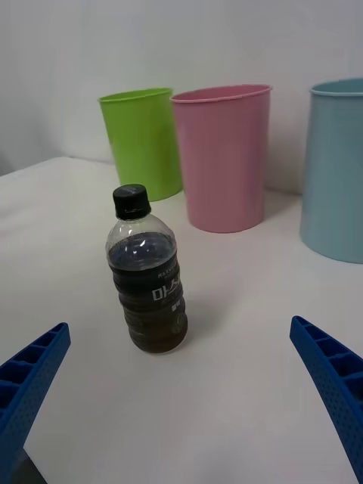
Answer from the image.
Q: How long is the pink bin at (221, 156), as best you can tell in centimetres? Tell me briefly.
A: Probably 26.4 cm.
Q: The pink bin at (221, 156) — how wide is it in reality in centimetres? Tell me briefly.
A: Just about 13.8 cm.
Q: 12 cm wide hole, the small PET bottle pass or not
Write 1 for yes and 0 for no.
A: 1
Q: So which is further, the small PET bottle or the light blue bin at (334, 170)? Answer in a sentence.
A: The light blue bin is further away.
